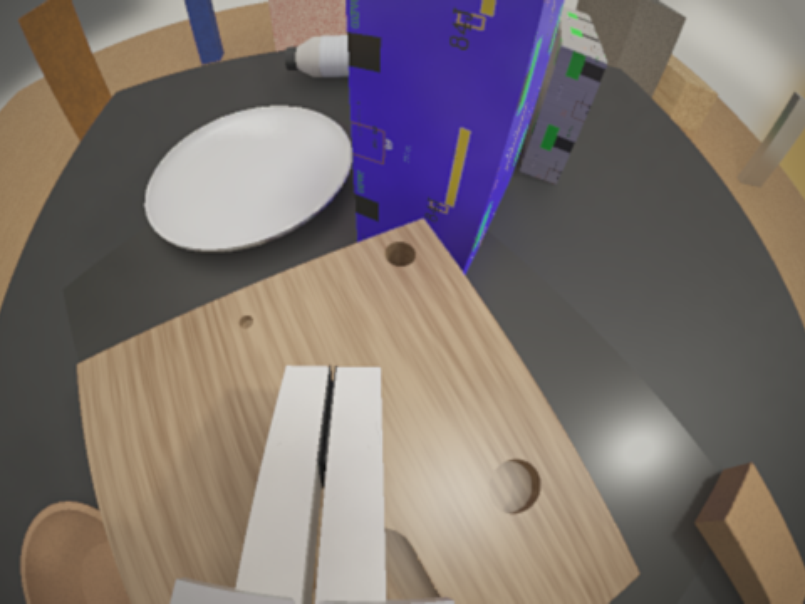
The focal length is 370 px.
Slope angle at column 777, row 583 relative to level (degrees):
0 deg
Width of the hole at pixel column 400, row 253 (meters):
0.013 m
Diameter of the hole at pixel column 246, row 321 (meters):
0.006 m
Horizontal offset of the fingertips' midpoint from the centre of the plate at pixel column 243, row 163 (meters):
0.221 m
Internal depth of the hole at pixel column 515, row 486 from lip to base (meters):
0.008 m
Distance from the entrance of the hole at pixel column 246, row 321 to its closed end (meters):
0.004 m
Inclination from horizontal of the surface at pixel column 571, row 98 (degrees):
90 deg
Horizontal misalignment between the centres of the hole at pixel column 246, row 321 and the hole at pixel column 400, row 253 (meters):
0.066 m
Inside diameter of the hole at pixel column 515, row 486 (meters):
0.019 m
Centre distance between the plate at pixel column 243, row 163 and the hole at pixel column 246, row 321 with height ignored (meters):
0.181 m
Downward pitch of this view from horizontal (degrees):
60 deg
